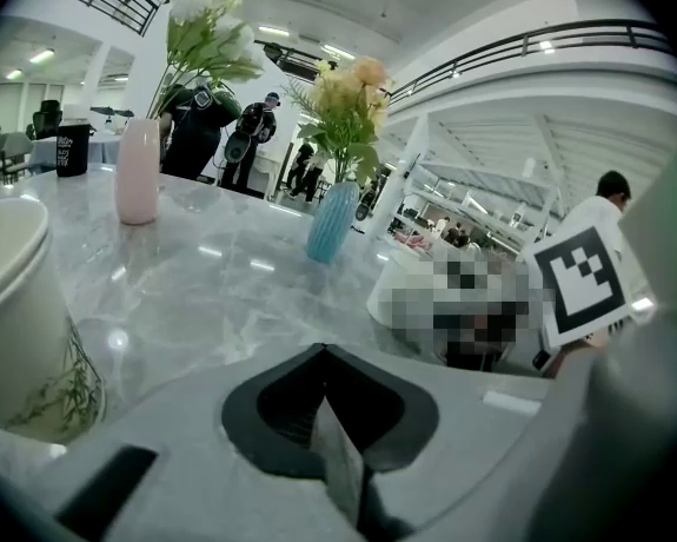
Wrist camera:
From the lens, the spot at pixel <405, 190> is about 2.48 meters away.
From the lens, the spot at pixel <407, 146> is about 2.29 meters away.
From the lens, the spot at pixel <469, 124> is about 1.91 meters away.
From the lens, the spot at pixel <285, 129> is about 2.48 meters away.
